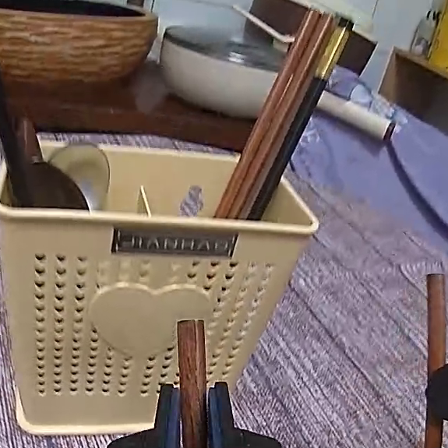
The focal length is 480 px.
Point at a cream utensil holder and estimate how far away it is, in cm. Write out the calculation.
Position in the image: (100, 288)
Edge pixels: (5, 302), (292, 269)
Apparent size = √((292 − 5)² + (302 − 269)²) = 289 px
Physical size ≈ 13.3 cm
Distance = focal length × physical size ÷ apparent size = 480 × 13.3 ÷ 289 = 22.1 cm
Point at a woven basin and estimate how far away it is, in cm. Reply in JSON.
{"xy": [51, 42], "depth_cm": 69.1}
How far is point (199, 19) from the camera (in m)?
1.09
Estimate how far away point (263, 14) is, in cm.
94.0
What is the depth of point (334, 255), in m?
0.51
